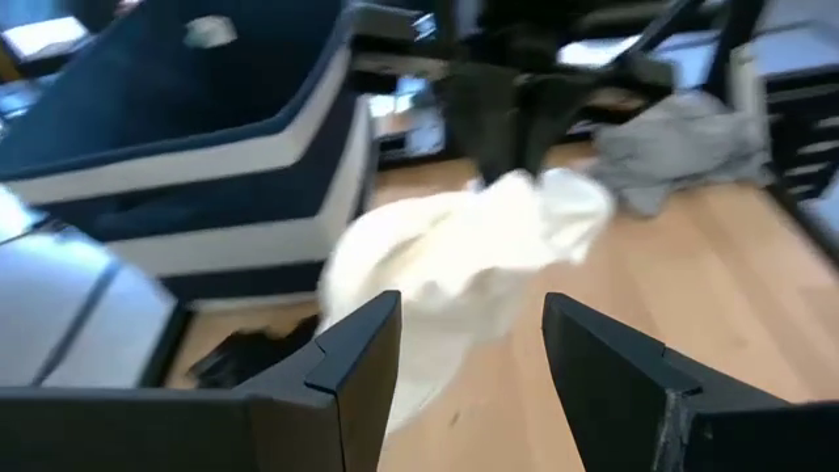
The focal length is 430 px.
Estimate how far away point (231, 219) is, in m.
0.37
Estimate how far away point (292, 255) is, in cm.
42.4
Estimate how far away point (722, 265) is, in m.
0.45
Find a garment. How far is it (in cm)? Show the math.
Position in the image: (688, 144)
Opposite edges: (593, 175), (761, 127)
Span in pixels = √((761 − 593)² + (175 − 127)²) = 175 px
Real span ≈ 21.7 cm
Depth = focal length × real span / span in pixels = 430 × 21.7 / 175 = 53.3 cm
